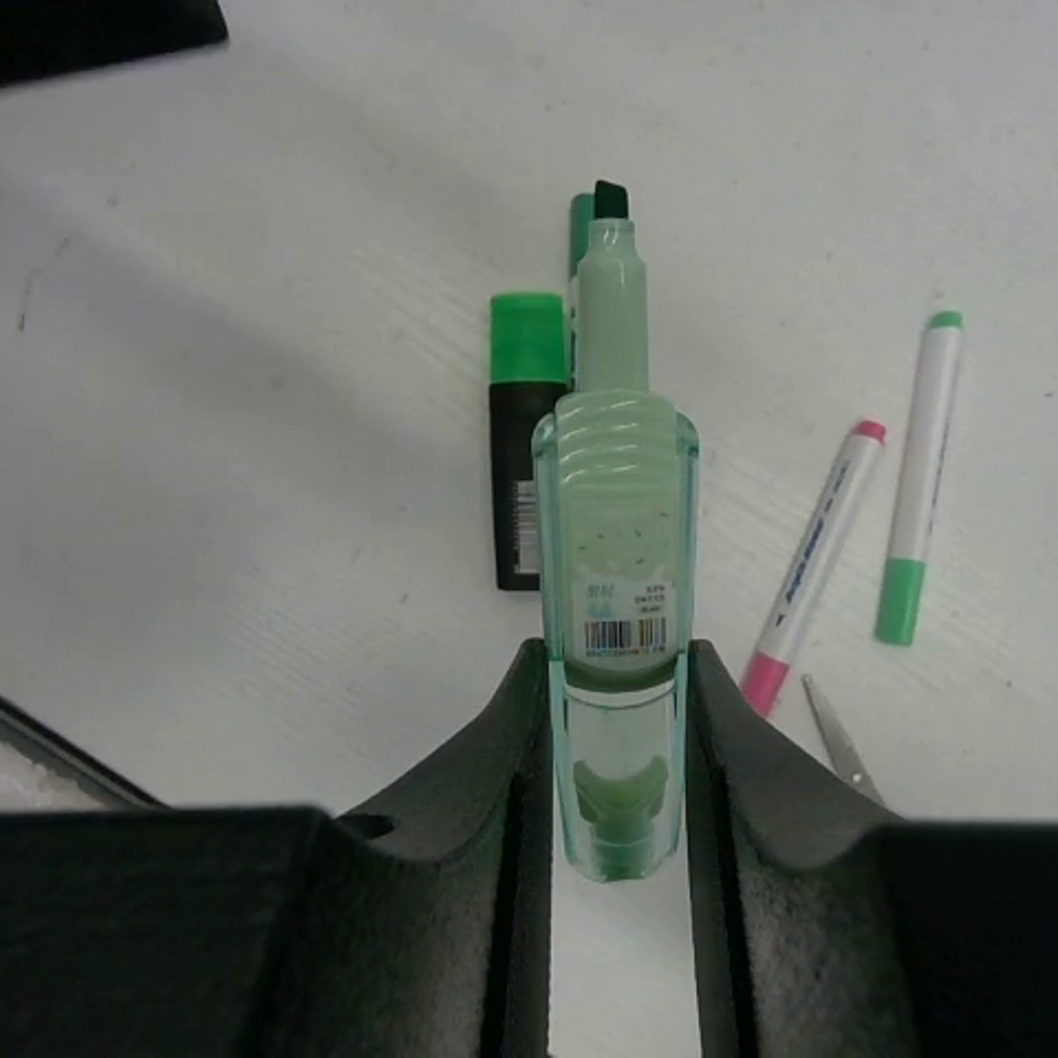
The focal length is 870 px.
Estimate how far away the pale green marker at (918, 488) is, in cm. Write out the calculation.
Real size ≈ 12.2 cm
Endpoints: (893, 642), (947, 311)
Size in the image = √((947 - 893)² + (642 - 311)²) = 335 px
Distance = focal length · real size / size in the image = 870 · 12.2 / 335 = 31.7 cm
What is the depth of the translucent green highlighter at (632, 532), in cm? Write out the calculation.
Real size ≈ 2.6 cm
Endpoints: (541, 532), (695, 532)
Size in the image = 695 - 541 = 154 px
Distance = focal length · real size / size in the image = 870 · 2.6 / 154 = 14.7 cm
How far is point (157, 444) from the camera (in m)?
0.313
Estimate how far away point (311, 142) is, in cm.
32.1
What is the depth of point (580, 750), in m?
0.138
